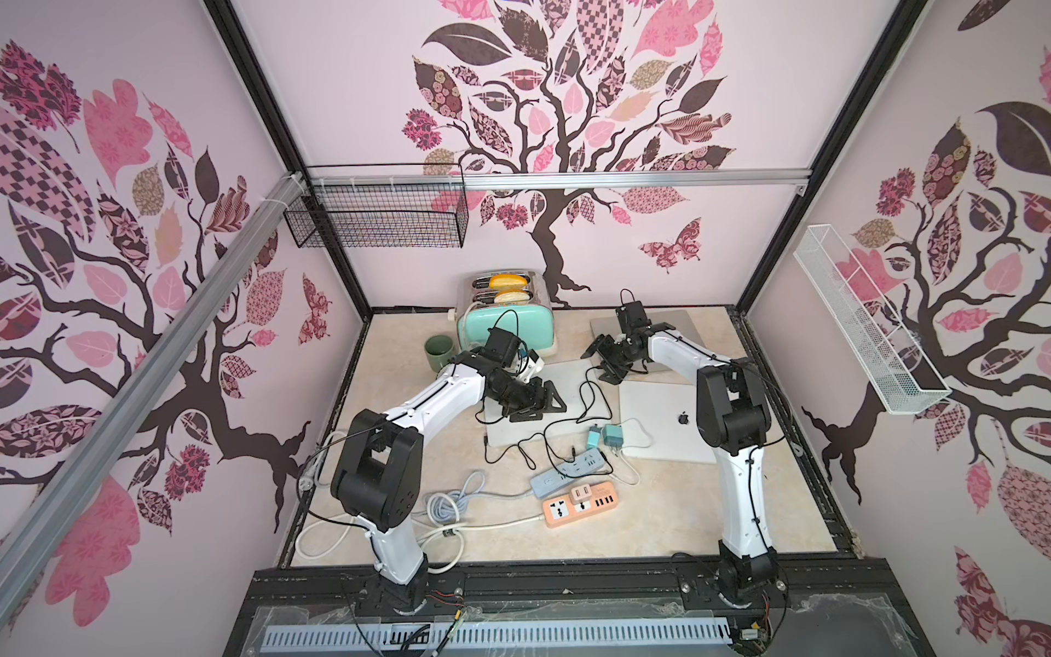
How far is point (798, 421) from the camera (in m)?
1.036
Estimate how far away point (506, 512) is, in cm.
85.0
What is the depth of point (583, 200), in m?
1.011
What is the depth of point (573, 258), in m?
1.154
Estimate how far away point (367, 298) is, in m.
1.238
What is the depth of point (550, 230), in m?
1.079
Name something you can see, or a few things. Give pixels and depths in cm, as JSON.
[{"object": "white usb cable", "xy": [652, 442], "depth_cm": 92.5}, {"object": "front orange bread slice", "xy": [502, 297], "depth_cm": 99.6}, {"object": "orange power strip", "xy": [558, 511], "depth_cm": 82.5}, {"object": "black wire basket", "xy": [424, 202], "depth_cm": 95.2}, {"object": "white wire shelf", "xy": [849, 302], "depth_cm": 85.7}]
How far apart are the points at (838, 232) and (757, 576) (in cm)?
74.0
